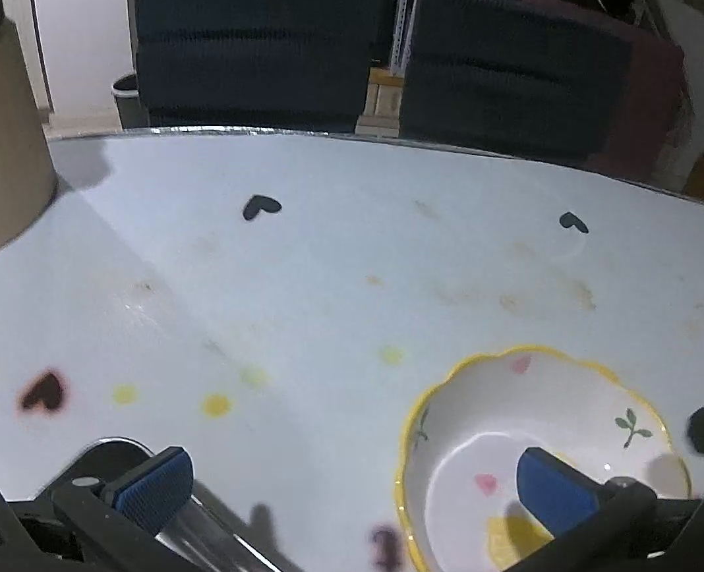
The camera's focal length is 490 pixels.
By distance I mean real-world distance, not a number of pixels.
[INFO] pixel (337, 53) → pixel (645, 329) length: 23.3 inches
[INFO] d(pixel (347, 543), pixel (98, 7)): 79.4 inches
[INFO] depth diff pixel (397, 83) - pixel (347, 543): 65.0 inches
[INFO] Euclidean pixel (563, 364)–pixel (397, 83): 71.9 inches
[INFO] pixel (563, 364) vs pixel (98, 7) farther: Pixel (98, 7)
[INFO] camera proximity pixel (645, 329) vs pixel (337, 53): Pixel (645, 329)
